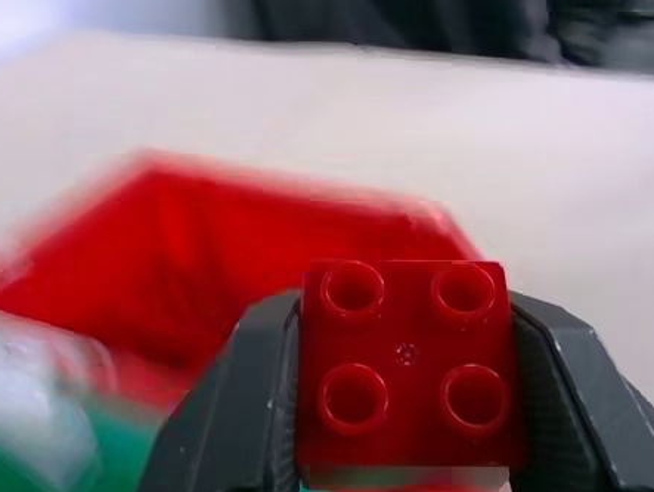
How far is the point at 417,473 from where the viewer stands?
0.262 feet

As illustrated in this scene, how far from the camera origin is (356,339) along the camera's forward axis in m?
0.09

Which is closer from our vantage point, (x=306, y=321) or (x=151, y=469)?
(x=151, y=469)

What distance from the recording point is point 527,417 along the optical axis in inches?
3.07

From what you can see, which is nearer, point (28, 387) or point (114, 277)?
point (28, 387)

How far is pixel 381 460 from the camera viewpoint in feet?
0.26

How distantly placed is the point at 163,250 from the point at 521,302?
20.1 cm

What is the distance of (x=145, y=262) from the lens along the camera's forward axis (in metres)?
0.25

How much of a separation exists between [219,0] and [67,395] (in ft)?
3.01

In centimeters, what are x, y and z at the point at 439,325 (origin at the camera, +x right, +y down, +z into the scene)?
(1.7, 1.2, 8.8)

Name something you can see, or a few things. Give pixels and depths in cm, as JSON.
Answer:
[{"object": "small red studded block", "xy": [408, 370], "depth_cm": 8.5}]

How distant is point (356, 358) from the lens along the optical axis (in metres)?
0.09

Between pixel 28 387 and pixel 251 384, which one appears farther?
pixel 28 387

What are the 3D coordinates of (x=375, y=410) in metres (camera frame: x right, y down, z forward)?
(0.007, 0.023, 0.080)

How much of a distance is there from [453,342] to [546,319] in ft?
0.04

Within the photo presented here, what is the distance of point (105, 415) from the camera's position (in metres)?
0.15

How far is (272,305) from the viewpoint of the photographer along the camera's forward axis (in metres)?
0.09
